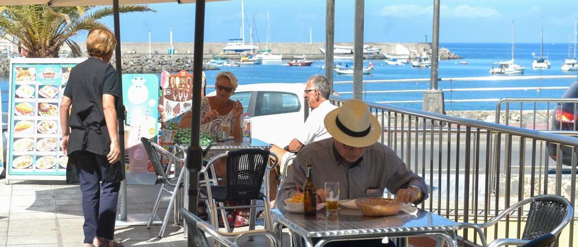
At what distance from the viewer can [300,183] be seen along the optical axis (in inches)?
163

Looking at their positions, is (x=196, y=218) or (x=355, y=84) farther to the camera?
(x=355, y=84)

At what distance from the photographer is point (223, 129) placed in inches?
279

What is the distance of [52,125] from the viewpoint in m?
9.53

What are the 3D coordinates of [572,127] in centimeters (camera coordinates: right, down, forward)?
(418, 6, 1070)

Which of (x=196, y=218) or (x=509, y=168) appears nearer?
(x=196, y=218)

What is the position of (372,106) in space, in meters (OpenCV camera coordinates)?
(0.77, -0.16, 6.66)

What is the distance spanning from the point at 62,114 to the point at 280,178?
2.17 m

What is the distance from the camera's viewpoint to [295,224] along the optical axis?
351 cm

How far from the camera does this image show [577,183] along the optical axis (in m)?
10.5

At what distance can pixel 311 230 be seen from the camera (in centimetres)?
339

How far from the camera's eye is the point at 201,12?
347 cm

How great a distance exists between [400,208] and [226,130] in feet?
11.6

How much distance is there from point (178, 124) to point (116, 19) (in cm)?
196

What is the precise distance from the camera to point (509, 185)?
4.98 m

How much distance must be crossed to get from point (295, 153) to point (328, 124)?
8.67 ft

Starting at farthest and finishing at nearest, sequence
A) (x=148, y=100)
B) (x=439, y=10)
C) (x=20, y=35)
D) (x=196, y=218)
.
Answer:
(x=439, y=10), (x=20, y=35), (x=148, y=100), (x=196, y=218)

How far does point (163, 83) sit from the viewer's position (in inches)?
383

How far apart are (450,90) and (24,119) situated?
11398mm

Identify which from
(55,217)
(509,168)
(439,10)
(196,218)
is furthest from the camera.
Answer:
(439,10)

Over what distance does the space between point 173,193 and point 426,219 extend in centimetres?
348

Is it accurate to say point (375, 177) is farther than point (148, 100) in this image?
No

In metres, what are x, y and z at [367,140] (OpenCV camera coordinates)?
(0.44, 0.10, 4.05)
